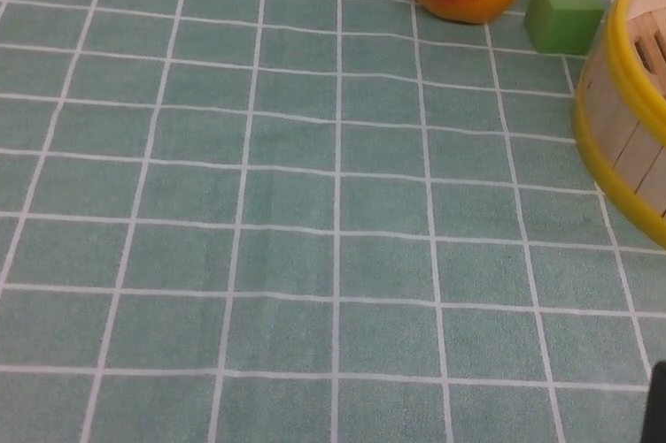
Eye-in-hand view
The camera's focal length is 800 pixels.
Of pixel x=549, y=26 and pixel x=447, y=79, pixel x=549, y=26 is higher.
